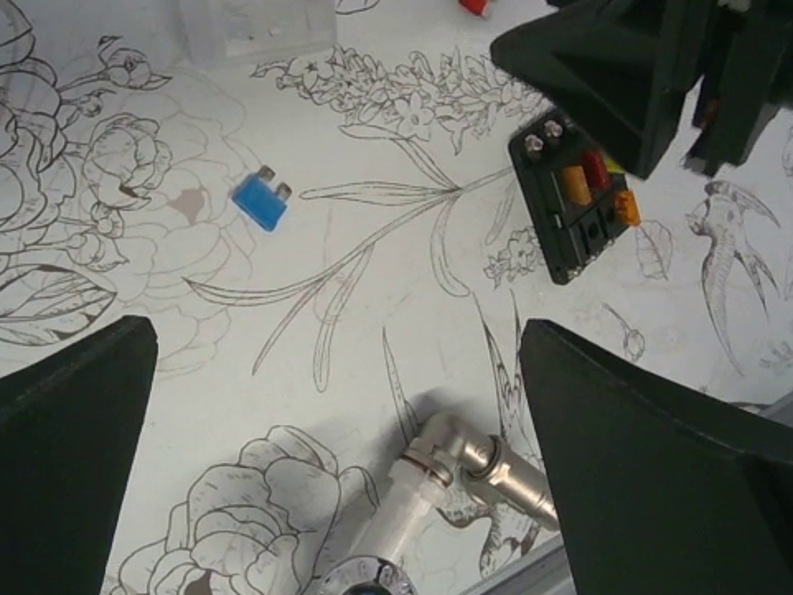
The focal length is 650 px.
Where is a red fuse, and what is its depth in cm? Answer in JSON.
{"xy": [597, 175], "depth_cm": 30.9}
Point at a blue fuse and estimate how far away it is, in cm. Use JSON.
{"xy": [264, 201], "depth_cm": 24.5}
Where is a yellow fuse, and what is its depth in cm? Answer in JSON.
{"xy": [627, 208], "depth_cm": 32.6}
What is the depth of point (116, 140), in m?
0.22
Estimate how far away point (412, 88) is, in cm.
27.8
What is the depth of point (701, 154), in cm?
20.3
